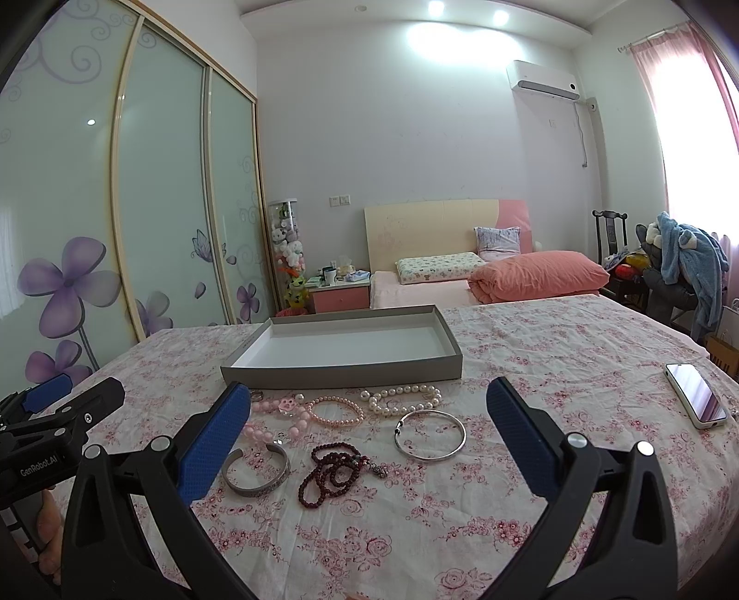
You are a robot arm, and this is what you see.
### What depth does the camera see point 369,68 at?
The camera is 1.98 m from point 369,68.

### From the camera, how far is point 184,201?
Close to 1.27 m.

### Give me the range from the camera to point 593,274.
I'd estimate 1.11 m.

